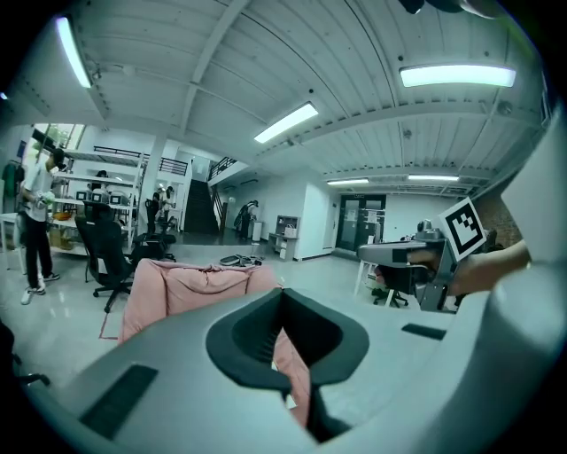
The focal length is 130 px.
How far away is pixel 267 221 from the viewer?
14.680 feet

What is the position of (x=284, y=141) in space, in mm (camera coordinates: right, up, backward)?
(60, 1519, -2212)

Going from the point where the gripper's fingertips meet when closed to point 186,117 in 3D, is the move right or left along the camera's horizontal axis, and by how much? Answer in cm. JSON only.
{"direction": "left", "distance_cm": 159.2}

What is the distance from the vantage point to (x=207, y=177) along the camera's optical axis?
511.8 cm

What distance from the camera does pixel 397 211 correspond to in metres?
3.91

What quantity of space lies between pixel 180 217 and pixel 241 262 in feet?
9.26

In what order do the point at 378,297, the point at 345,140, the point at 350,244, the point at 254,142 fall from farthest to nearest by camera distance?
the point at 350,244 → the point at 254,142 → the point at 345,140 → the point at 378,297

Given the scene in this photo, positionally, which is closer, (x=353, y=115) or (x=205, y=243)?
(x=353, y=115)

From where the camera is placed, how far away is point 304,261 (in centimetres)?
384.7

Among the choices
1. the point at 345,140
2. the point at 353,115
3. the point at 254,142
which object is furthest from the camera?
the point at 254,142

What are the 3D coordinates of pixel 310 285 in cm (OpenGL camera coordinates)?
(53.7, -114.2, -232.1)

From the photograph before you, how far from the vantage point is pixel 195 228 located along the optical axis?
4157mm

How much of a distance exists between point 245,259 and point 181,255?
4.870ft

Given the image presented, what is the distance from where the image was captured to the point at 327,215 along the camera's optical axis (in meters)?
4.69

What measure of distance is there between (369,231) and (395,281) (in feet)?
17.93

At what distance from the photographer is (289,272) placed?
9.358 ft

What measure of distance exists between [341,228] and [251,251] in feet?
12.43

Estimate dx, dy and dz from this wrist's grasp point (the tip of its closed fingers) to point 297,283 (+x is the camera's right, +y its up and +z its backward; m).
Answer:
(0.285, -1.049, -2.261)

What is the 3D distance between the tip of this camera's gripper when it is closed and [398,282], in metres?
0.19

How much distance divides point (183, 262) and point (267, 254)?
2.30m

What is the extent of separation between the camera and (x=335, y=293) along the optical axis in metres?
2.07

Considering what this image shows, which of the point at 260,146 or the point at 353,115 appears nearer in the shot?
the point at 353,115

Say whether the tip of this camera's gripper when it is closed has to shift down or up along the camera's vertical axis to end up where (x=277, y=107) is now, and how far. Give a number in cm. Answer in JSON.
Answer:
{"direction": "up", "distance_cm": 186.6}

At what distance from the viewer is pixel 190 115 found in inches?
68.73

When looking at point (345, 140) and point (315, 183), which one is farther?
point (315, 183)

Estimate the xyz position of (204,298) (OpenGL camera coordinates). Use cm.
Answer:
(-32.8, -31.4, -47.9)

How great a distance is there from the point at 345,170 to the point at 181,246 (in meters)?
4.82
